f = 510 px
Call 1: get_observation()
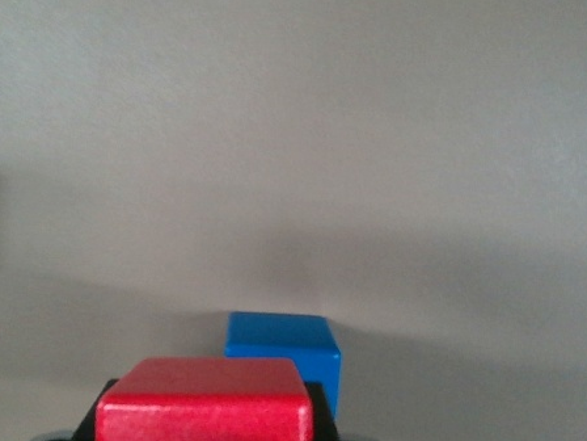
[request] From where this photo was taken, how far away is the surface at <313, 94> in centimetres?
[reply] 24.7
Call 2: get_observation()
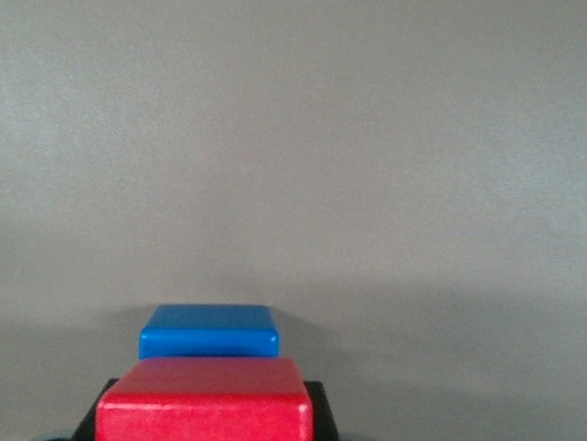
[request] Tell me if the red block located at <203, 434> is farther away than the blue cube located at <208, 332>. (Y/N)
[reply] N
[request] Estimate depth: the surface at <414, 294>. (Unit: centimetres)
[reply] 23.5
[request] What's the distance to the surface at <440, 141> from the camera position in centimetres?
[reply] 23.3
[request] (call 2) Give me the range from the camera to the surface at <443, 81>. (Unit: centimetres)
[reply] 23.2
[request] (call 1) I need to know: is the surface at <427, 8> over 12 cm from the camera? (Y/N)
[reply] Y
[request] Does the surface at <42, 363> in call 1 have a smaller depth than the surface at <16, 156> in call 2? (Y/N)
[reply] N
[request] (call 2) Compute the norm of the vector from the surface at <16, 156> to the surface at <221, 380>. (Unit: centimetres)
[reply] 14.7
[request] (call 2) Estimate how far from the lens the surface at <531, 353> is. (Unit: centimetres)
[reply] 24.2
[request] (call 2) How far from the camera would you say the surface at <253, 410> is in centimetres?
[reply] 11.7
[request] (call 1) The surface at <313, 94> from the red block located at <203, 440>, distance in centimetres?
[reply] 17.3
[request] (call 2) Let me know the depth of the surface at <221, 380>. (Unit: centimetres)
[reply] 13.2
